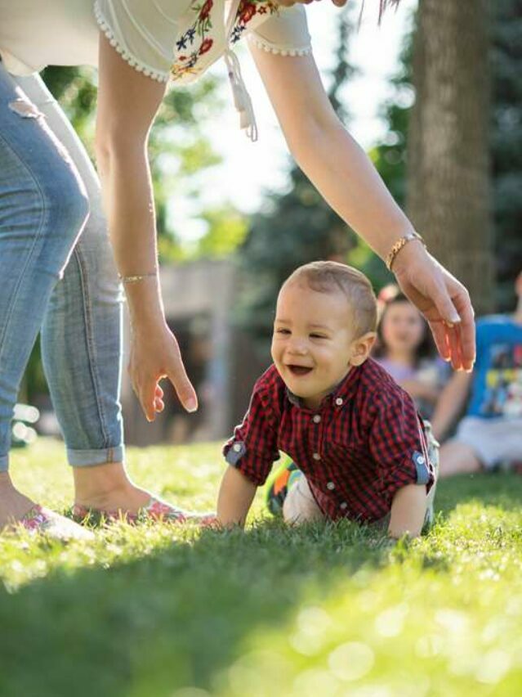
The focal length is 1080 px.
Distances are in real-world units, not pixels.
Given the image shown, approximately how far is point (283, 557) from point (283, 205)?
57.4 feet

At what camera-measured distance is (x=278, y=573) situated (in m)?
1.95

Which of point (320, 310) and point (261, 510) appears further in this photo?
point (261, 510)

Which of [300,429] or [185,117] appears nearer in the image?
[300,429]

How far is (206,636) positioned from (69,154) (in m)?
1.87

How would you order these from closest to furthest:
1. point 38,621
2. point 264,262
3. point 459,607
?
point 38,621 < point 459,607 < point 264,262

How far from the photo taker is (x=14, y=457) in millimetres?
6879

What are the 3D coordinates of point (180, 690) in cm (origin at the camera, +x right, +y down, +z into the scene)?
(-9, 37, 118)

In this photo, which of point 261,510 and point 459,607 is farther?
point 261,510

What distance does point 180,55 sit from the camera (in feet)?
9.34

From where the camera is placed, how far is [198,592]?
1.66 metres

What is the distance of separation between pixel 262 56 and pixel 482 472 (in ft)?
13.3

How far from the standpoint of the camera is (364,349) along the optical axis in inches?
120

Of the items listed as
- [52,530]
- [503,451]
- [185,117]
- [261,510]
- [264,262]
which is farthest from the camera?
[185,117]

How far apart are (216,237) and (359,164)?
116 feet

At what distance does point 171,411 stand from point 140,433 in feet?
3.77

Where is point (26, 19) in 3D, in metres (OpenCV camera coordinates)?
(-0.58, -0.82, 2.68)

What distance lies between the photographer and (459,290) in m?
2.84

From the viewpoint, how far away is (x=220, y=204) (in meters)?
36.5

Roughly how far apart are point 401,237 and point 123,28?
922 millimetres

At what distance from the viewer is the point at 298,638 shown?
141cm

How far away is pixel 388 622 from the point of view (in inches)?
61.7

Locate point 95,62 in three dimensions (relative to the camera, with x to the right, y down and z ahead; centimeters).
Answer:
(-45, -77, 292)
